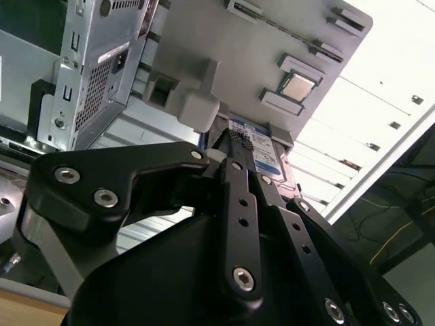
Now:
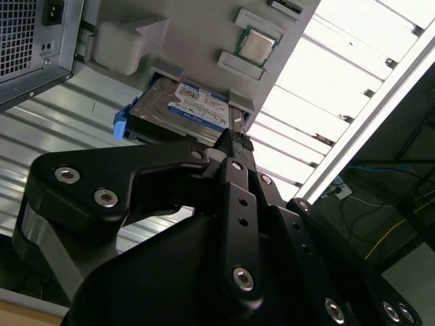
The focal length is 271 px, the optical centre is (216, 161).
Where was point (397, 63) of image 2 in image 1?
[422, 100]
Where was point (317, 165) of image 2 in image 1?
[343, 186]
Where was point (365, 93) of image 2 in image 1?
[391, 125]
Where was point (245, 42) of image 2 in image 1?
[287, 83]
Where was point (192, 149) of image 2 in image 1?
on the gripper
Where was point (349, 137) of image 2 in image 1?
[374, 163]
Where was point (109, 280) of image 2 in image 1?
on the gripper
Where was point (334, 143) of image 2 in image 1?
[360, 168]
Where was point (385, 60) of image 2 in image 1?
[411, 96]
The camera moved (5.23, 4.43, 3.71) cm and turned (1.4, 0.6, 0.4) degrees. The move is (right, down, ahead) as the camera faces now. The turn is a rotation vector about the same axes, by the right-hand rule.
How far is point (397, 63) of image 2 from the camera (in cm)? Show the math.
Match in image 1: (422, 100)
Lens distortion: small
Without the rotation = (422, 100) rotated by (-1.4, -0.6, -0.4) degrees = (416, 106)
Shift in y = 106 - 63 = 43 px
Pixels from centre = 106 - 161 = -55 px
Depth = (focal length * move down - pixels from centre * move ahead) / shift = (271 * 4.43 - (-55) * 3.71) / 43 = (1200.53 - (-204.05)) / 43 = 1404.58 / 43 = 32.7 cm
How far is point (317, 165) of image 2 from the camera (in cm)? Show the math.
Match in image 1: (343, 186)
Lens distortion: small
Without the rotation = (343, 186) rotated by (-1.4, -0.6, -0.4) degrees = (340, 192)
Shift in y = 192 - 165 = 27 px
Pixels from centre = 192 - 161 = 31 px
Depth = (focal length * move down - pixels from centre * move ahead) / shift = (271 * 4.43 - 31 * 3.71) / 27 = (1200.53 - 115.01) / 27 = 1085.52 / 27 = 40.2 cm
